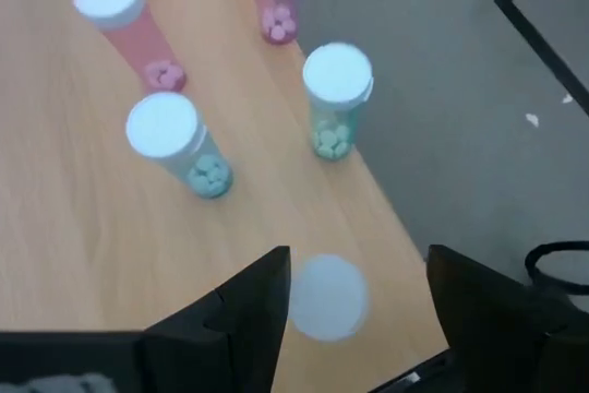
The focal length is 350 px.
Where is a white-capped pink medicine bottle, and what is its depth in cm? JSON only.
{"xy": [120, 16], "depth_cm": 14.2}
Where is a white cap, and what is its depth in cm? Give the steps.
Pixel: (338, 80)
Edges: (303, 76), (372, 76)
Size in pixels = 372 - 303 = 69 px
True size ≈ 2.6 cm
Distance from the camera = focal length * true size / size in pixels = 350 * 2.6 / 69 = 13.2 cm
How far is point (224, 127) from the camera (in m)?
0.195
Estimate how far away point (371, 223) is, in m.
0.181
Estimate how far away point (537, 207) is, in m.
1.180
